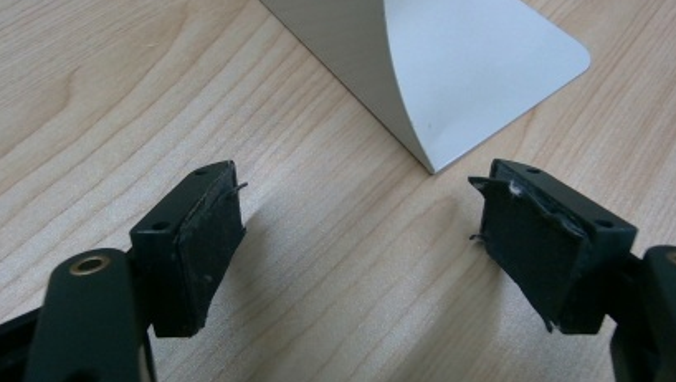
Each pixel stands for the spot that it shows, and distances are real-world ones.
Point (281,129) is how far from point (235,343)? Roughly is fine.
Answer:
approx. 7 centimeters
Which has more distance from the camera: point (235,343) or point (0,141)?
Answer:
point (0,141)
What depth does the camera see point (33,81) at? Roughly is fine.
Answer:
approx. 13 centimeters
If I'm looking through this camera, how far away is point (508,288)? Roughly is fine.
Answer:
approx. 10 centimeters
Report the depth value at point (281,129). Roughly is fine.
Answer:
approx. 12 centimeters
Compute the depth of point (52,133) in camera coordinates. Roughly is fine.
Answer:
approx. 12 centimeters
Give the depth of point (486,372) relative to the camera. Roughly is fine.
Answer:
approx. 9 centimeters
What distance is there between point (0,141) and point (486,372)? Roughly is fine.
Answer:
approx. 16 centimeters
